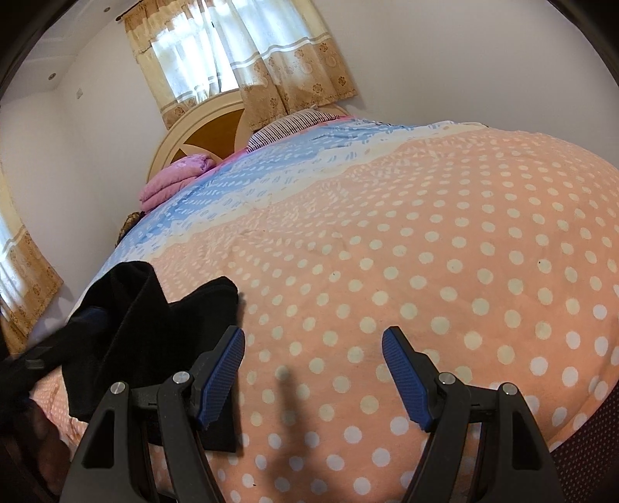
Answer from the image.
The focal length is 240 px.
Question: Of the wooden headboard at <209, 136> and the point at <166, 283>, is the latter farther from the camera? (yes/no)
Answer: No

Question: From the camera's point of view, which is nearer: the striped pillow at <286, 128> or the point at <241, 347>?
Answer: point at <241, 347>

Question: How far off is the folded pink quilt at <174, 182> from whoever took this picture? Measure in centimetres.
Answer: 133.7

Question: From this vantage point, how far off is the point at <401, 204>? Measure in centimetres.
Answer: 18.6

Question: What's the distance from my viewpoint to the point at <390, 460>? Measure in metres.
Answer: 0.079

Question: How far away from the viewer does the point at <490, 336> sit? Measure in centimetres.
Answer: 8.7

